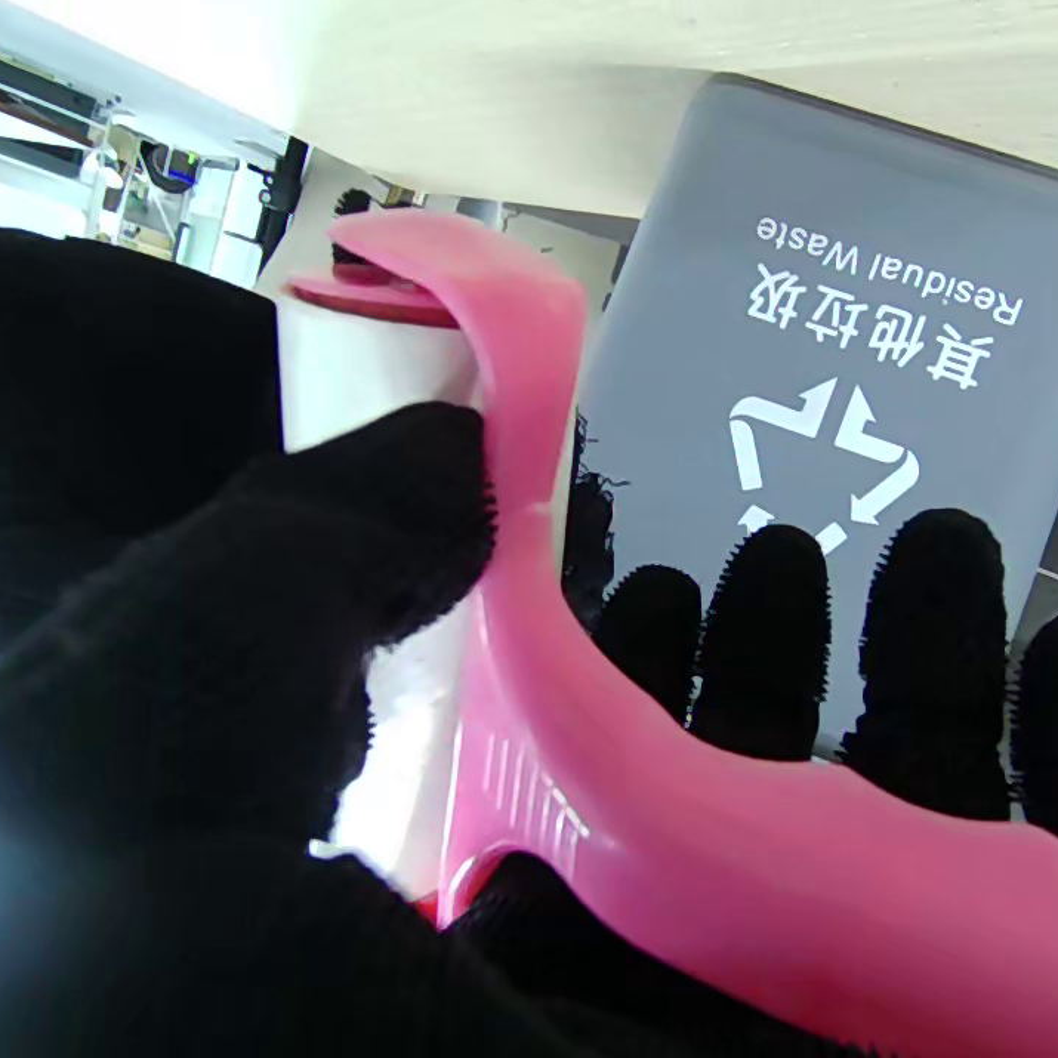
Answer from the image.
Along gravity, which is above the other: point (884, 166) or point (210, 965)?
point (210, 965)
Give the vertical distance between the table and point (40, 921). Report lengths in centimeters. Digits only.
16.9
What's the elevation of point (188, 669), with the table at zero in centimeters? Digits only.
15.7
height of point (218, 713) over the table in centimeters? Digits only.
15.9
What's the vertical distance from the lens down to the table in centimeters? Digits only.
12.6
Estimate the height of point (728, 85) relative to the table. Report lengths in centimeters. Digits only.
0.0
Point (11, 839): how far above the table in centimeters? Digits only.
16.7
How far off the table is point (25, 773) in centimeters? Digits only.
16.4
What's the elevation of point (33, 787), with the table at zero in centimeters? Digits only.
16.4
